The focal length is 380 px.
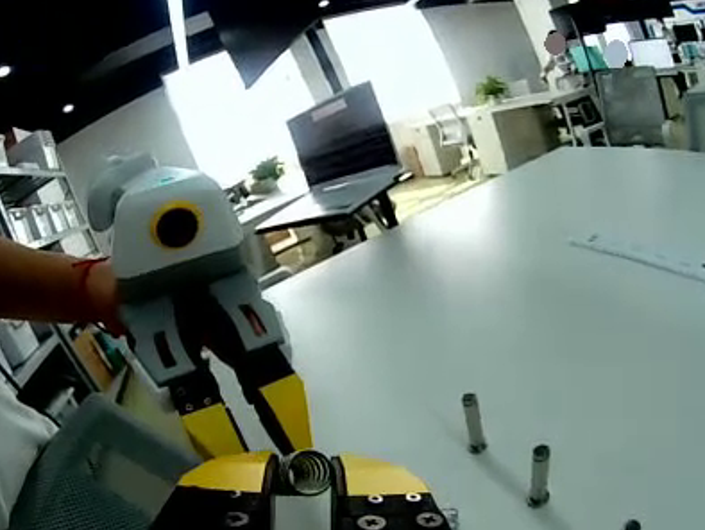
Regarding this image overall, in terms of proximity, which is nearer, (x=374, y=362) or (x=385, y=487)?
(x=385, y=487)

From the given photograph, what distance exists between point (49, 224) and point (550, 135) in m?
4.717

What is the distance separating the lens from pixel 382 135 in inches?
35.82

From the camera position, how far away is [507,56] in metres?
4.765

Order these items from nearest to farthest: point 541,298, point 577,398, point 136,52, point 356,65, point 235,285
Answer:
point 235,285 < point 577,398 < point 541,298 < point 136,52 < point 356,65

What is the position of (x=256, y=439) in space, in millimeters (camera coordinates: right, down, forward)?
(-98, 188, 368)

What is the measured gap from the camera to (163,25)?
260.1cm

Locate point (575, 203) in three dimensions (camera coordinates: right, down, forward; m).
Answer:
(0.442, -0.120, 0.649)

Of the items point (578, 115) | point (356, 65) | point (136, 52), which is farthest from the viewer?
point (356, 65)

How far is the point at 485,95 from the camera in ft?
12.921

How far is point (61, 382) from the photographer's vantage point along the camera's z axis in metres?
1.535

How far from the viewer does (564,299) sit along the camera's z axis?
0.409 meters

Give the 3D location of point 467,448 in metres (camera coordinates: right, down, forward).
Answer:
(0.100, 0.149, 0.279)

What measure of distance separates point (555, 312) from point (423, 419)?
0.203 m

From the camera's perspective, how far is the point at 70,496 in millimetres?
192

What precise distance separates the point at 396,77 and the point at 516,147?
1.787 meters

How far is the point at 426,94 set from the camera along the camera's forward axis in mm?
4528

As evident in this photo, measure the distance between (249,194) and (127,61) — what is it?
187.0 cm

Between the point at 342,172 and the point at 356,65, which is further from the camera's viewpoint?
the point at 356,65

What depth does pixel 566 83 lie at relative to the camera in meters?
3.445

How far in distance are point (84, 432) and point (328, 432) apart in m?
0.235

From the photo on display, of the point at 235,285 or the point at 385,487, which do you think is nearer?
the point at 385,487

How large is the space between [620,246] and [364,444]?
0.448 meters
